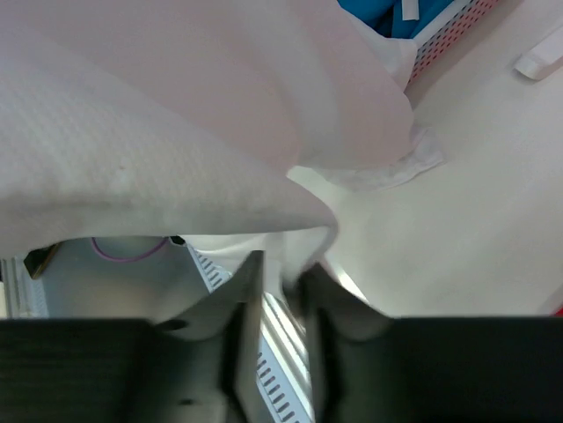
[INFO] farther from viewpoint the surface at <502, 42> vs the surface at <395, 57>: The surface at <502, 42>
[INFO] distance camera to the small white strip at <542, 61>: 36.3cm
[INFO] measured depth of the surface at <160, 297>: 54.2cm
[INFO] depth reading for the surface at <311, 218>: 12.3cm
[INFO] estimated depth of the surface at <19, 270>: 75.8cm
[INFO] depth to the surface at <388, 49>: 33.6cm
